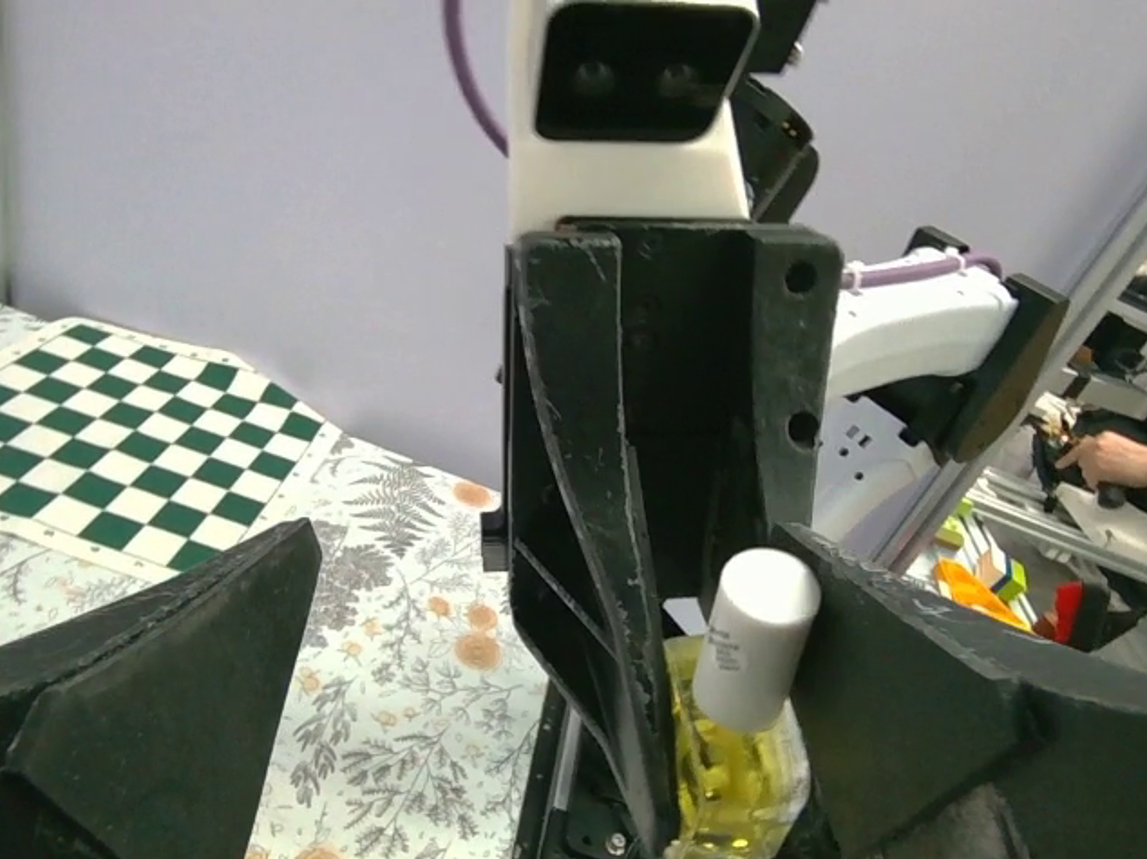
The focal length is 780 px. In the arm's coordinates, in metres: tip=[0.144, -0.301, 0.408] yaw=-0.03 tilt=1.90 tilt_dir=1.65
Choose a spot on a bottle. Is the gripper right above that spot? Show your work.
Bottle: at (742, 764)
Where the gripper would land: below the picture
Error right in the picture ~ 0.044 m
Error up in the picture ~ -0.030 m (measured parallel to the ground, though from here the point appears above the landing spot)
Picture right, in the arm's axes = (cos(yaw), sin(yaw)) = (cos(-0.03), sin(-0.03)) = (1.000, -0.030)
Picture up, in the arm's axes = (-sin(yaw), cos(yaw)) = (0.030, 1.000)
Move = error right * picture right + error up * picture up = 0.044 * (1.000, -0.030) + (-0.030) * (0.030, 1.000) = (0.043, -0.031) m
Goal = tip + move = (0.144, -0.301) + (0.043, -0.031) = (0.187, -0.332) m
Length of the move = sqrt(0.043**2 + (-0.031)**2) = 0.053 m
Lined up (within 0.02 m)? 0.053 >= 0.02, so no
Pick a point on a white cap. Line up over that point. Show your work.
White cap: at (769, 588)
Where the gripper would land: below the picture
Error right in the picture ~ 0.032 m
Error up in the picture ~ -0.026 m (measured parallel to the ground, though from here the point appears above the landing spot)
Picture right, in the arm's axes = (cos(yaw), sin(yaw)) = (cos(-0.03), sin(-0.03)) = (1.000, -0.030)
Picture up, in the arm's axes = (-sin(yaw), cos(yaw)) = (0.030, 1.000)
Move = error right * picture right + error up * picture up = 0.032 * (1.000, -0.030) + (-0.026) * (0.030, 1.000) = (0.031, -0.027) m
Goal = tip + move = (0.144, -0.301) + (0.031, -0.027) = (0.175, -0.328) m
Length of the move = sqrt(0.031**2 + (-0.027)**2) = 0.041 m
Lined up before the move (within 0.02 m)? 0.041 >= 0.02, so no
